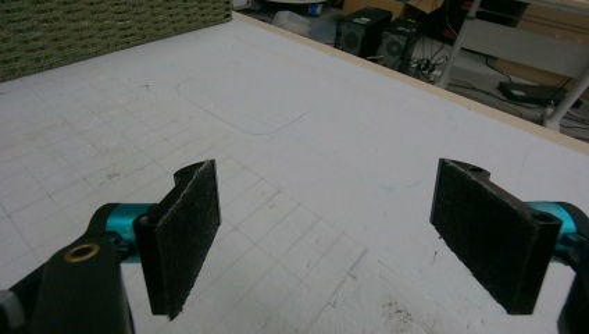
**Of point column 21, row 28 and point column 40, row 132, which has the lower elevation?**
point column 40, row 132

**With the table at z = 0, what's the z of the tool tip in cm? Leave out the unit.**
9.5

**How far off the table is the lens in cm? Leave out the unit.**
17.4

